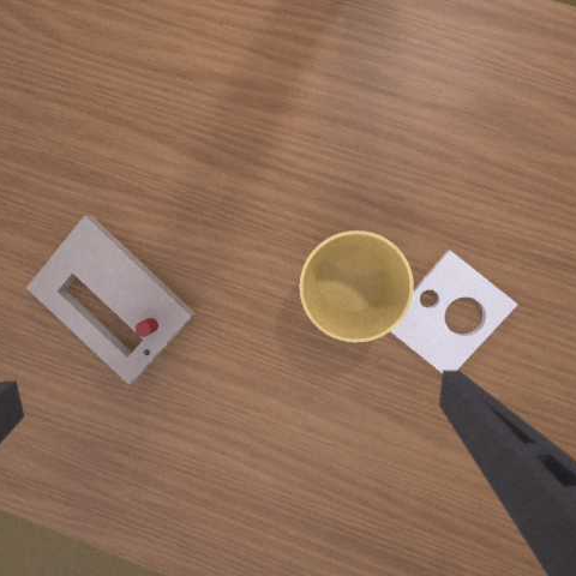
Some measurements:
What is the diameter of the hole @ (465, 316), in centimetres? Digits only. 4.6
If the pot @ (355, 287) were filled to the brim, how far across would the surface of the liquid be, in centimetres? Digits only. 10.5
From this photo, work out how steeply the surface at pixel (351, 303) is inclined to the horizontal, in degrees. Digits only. 0
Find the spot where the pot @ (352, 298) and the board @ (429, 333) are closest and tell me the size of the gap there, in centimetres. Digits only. 2.2
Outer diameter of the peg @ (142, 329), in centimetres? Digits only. 1.9
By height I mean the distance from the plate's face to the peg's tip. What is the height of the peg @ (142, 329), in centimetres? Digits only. 2.3
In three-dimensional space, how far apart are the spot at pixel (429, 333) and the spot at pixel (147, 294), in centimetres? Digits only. 34.5
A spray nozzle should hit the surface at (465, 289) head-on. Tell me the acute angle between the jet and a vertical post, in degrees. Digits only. 0
